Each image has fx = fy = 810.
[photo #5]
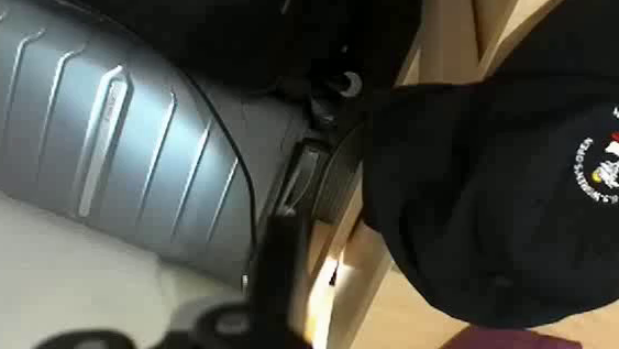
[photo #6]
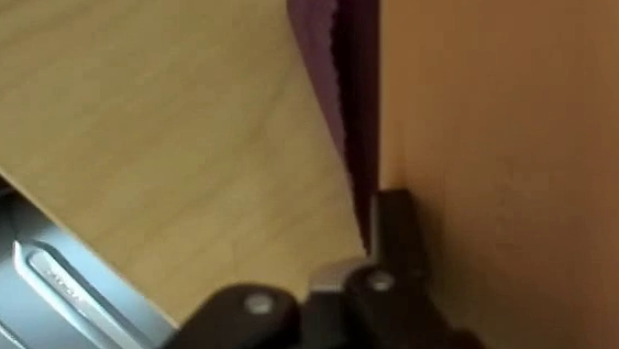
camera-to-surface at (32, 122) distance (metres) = 0.20
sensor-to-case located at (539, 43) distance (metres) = 0.12
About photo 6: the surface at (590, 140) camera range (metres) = 0.12
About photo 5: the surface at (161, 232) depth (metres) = 1.32
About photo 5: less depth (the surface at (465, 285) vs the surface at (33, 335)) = surface at (465, 285)
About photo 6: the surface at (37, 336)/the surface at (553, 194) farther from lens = surface at (37, 336)
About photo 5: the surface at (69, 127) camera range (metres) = 1.25
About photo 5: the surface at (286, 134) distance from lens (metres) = 1.23
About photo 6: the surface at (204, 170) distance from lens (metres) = 0.21
